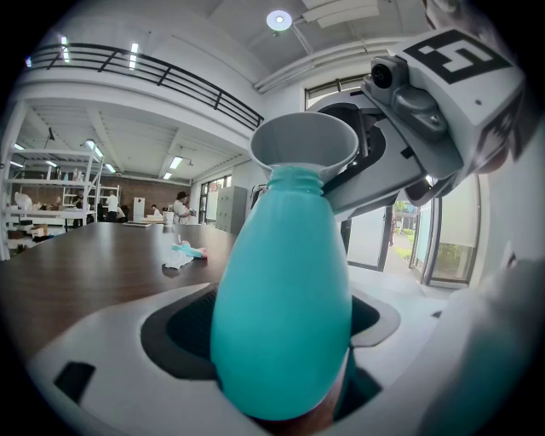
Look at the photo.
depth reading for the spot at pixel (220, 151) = 3.29 metres
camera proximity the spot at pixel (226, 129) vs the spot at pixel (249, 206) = the spot at pixel (226, 129)
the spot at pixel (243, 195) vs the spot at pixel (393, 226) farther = the spot at pixel (243, 195)
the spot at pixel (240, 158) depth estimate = 3.57 metres
